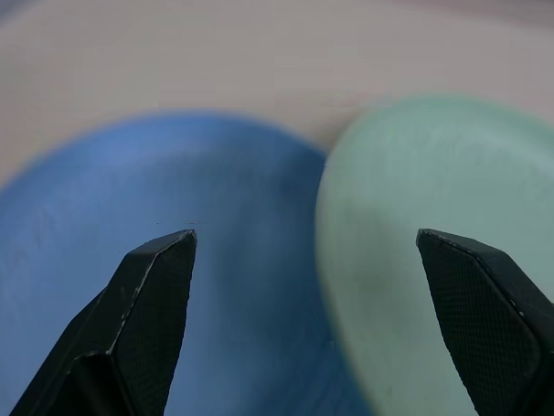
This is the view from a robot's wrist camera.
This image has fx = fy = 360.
### How far away from the viewer does the spot at [382, 160] sit (centimetres)?
17.3 centimeters

### How far away from the viewer does the spot at [246, 186] sit (centimetres)?
19.2 centimeters

### How far away from the viewer does the spot at [267, 285] sit (centimetres)?
16.1 centimeters

### How far away from the viewer does the spot at [240, 154] sit (centimetres)?
20.1 centimeters

### How far away from the viewer does the spot at [138, 233] sit (centimetres)?
17.5 centimeters

### How far away from the viewer does the spot at [26, 298] sit (centimetres)?
15.0 centimeters

### camera to the spot at [535, 296] distance pls
Measure in centimetres.
6.5 centimeters

